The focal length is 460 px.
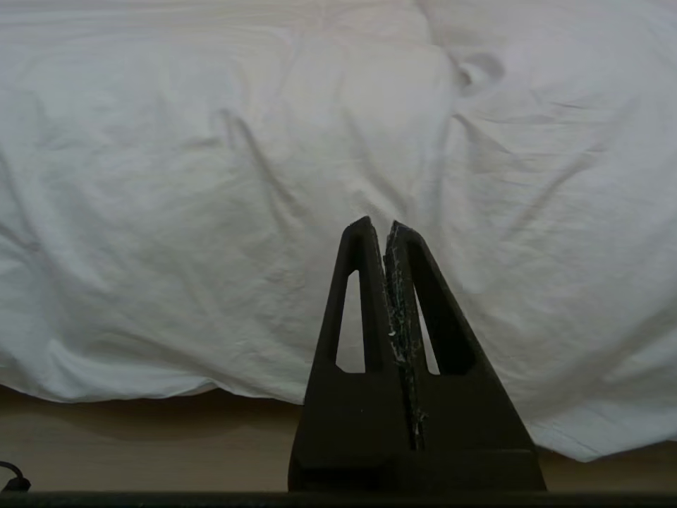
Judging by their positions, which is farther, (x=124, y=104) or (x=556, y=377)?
(x=124, y=104)

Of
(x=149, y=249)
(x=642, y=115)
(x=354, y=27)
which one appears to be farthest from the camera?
(x=354, y=27)

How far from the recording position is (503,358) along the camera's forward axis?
0.460 m

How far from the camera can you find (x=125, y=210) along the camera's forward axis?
0.521 m

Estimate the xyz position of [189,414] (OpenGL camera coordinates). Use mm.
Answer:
(-272, -293, -839)

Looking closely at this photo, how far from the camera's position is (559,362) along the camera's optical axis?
44.9 centimetres

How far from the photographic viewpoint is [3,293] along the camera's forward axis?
560mm

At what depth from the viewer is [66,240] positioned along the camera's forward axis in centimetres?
52.9

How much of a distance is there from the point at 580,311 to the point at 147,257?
46.5 cm

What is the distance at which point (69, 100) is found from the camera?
53.6cm

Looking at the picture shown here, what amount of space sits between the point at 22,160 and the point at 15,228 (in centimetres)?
7.9

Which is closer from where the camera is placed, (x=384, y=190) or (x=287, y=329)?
(x=384, y=190)

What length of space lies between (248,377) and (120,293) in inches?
7.36

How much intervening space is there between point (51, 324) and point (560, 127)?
62.5 cm

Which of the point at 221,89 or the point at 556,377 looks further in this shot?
the point at 221,89

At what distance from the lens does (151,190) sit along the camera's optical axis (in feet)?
1.701

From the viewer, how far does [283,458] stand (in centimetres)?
77.5

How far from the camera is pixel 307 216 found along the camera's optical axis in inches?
20.03

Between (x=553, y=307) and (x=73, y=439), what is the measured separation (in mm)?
819

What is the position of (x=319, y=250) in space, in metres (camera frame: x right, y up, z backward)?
(-0.021, 0.004, -0.518)

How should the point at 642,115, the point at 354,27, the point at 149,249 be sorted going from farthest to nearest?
the point at 354,27 → the point at 149,249 → the point at 642,115

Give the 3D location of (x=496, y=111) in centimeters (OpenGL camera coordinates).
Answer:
(15.0, 13.5, -42.5)

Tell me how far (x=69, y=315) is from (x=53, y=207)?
0.132m
